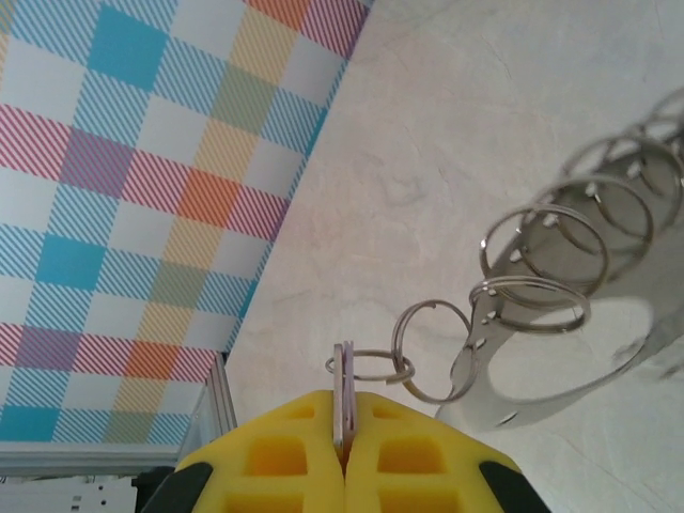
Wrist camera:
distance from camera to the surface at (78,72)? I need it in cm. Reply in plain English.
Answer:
In this image, the depth of the surface at (78,72) is roughly 58.4 cm.
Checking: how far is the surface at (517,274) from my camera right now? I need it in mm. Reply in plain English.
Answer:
Relative to the camera, the surface at (517,274) sits at a depth of 301 mm.
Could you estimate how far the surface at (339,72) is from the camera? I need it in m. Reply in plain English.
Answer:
The surface at (339,72) has a depth from the camera of 0.716 m.
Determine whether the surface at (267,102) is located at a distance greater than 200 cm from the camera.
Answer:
no
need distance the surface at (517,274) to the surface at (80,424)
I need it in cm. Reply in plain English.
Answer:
The direct distance between the surface at (517,274) and the surface at (80,424) works out to 87.9 cm.
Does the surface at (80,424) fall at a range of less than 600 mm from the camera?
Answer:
no
